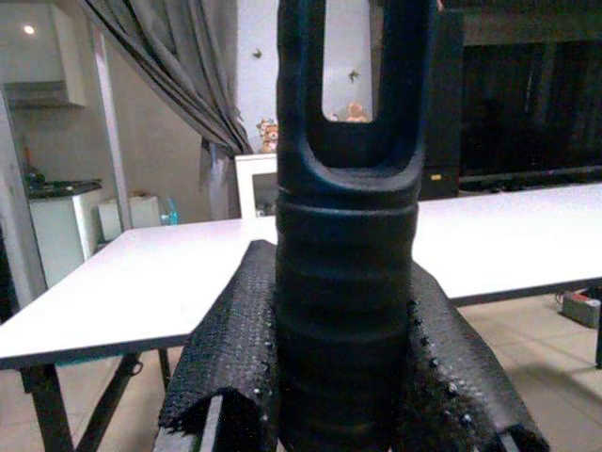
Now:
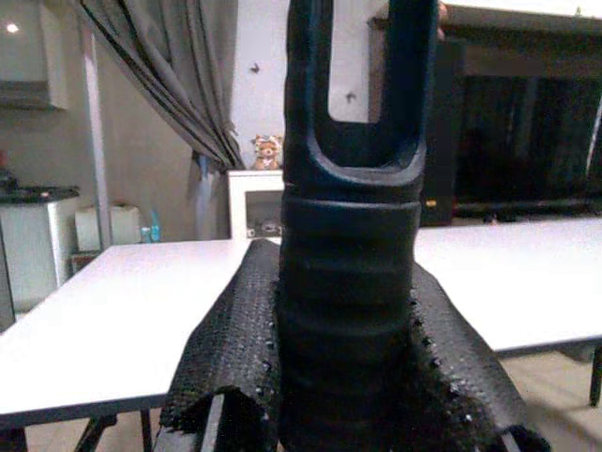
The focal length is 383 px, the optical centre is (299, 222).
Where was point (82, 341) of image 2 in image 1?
[98, 304]
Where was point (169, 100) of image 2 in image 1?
[177, 90]
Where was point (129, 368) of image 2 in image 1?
[136, 322]
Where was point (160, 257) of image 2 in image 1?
[169, 236]
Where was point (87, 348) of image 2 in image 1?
[103, 309]
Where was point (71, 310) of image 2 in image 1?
[90, 281]
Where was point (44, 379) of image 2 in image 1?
[68, 332]
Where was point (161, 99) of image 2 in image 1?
[169, 90]
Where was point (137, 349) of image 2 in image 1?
[143, 308]
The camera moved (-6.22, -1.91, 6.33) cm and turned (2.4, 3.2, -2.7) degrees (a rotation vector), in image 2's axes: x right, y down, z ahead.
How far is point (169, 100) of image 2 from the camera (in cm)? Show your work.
Same point in image 1: (177, 90)
Lens distortion: small
Corrected for the turn = (177, 90) rotated by (-2.4, -3.2, 2.7) degrees = (161, 99)
Shift in x = 161 - 169 = -8 px, too small to triangulate
Depth by eye: about 165.4 cm
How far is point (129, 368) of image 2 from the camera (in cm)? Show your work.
Same point in image 1: (136, 322)
Lens distortion: small
Corrected for the turn = (136, 322) rotated by (-2.4, -3.2, 2.7) degrees = (103, 334)
Shift in y = 334 - 368 = -34 px
Pixels from centre = 334 - 222 = 112 px
Depth = (focal length * move down - pixels from centre * move ahead) / shift = (383 * (-1.91) - 112 * 6.33) / (-34) = (-731.53 - 708.96) / (-34) = -1440.49 / (-34) = 42.4 cm
